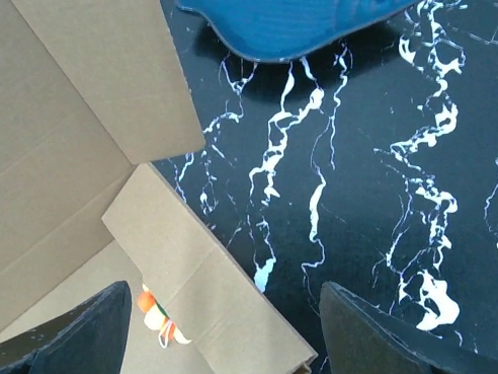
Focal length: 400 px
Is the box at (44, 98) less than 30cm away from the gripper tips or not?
Yes
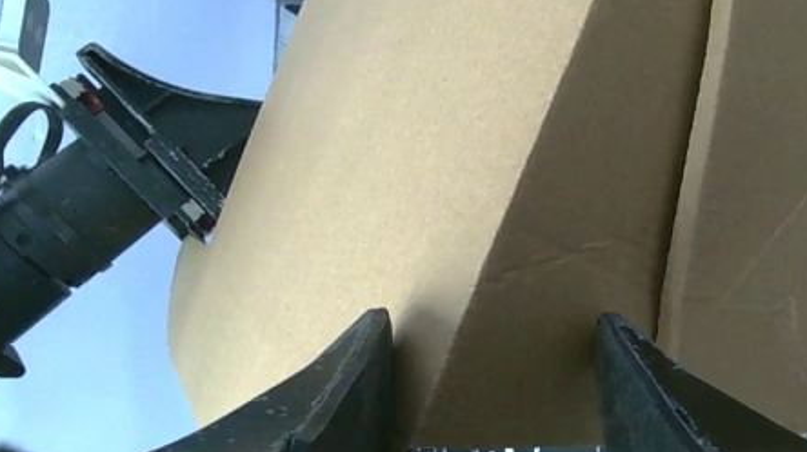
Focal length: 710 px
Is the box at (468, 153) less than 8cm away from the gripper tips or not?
Yes
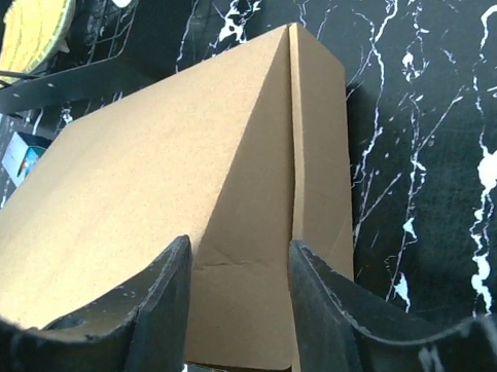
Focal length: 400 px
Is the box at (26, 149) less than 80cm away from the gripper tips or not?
Yes
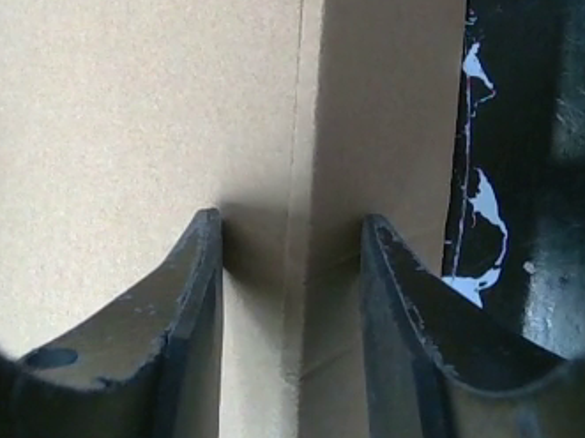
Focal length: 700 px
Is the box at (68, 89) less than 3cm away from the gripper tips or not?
No
